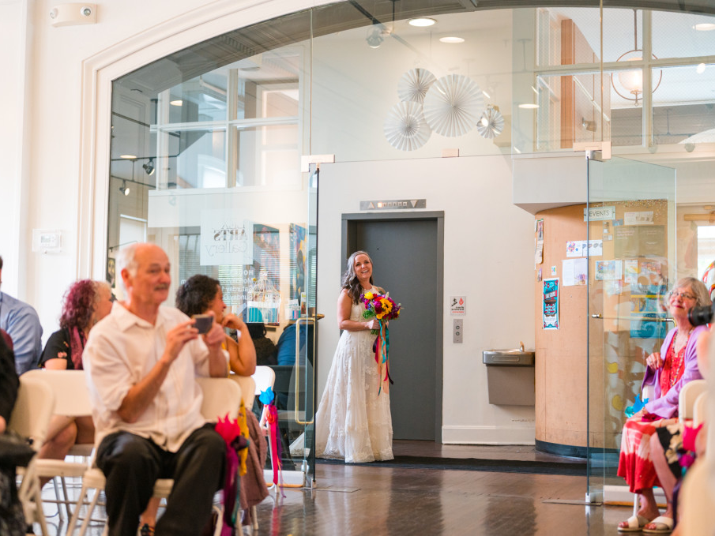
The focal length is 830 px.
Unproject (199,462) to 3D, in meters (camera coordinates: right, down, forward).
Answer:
(-0.60, 0.74, 3.19)

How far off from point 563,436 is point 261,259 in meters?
3.46

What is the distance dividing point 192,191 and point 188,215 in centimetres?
19

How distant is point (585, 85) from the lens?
5829 millimetres

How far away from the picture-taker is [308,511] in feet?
16.6

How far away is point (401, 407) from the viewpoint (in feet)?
29.6

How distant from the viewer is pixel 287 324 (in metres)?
6.22

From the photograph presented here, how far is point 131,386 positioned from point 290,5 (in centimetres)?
432

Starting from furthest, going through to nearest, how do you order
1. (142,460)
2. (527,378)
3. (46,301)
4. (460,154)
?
(527,378)
(46,301)
(460,154)
(142,460)

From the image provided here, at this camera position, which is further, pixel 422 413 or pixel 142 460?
pixel 422 413

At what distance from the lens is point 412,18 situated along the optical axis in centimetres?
631

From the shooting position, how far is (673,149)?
18.5 feet

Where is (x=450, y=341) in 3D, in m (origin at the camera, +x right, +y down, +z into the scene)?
(0.98, 0.78, 8.79)

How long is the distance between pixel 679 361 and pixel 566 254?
3.08 meters

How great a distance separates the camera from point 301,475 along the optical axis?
5.96 metres

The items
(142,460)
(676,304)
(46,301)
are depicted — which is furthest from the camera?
(46,301)

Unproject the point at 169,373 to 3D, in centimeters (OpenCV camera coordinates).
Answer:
(-76, 43, 338)

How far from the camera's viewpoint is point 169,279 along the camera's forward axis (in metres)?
3.43

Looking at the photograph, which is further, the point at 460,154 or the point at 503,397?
the point at 503,397

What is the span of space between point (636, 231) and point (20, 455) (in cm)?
417

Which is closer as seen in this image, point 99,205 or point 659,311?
point 659,311

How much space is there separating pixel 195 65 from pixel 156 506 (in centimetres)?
464

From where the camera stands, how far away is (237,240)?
21.3ft
